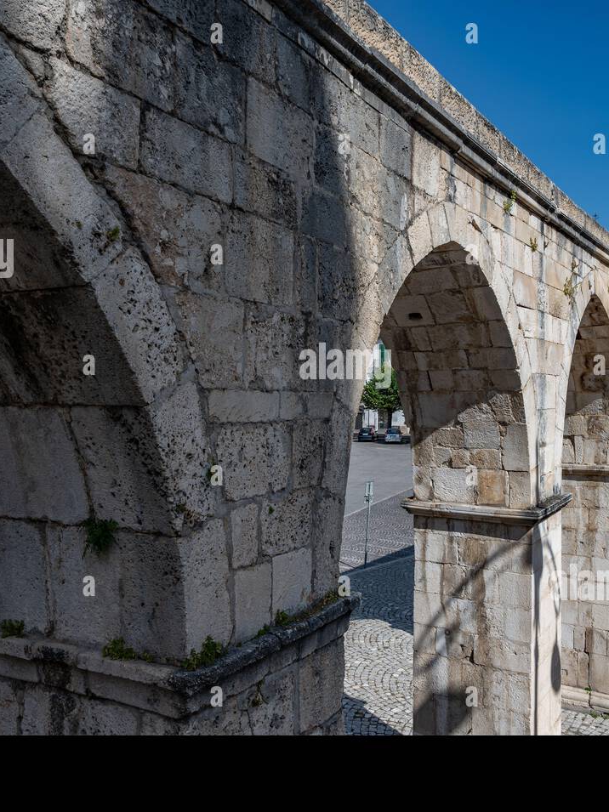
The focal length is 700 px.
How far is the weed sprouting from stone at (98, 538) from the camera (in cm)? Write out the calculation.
Endpoints: (98, 517), (98, 555)
True span ≈ 13.2 cm
Span in pixels = 555 - 517 = 38 px
Distance from the camera = focal length · true span / span in pixels = 700 · 13.2 / 38 = 243.2 cm
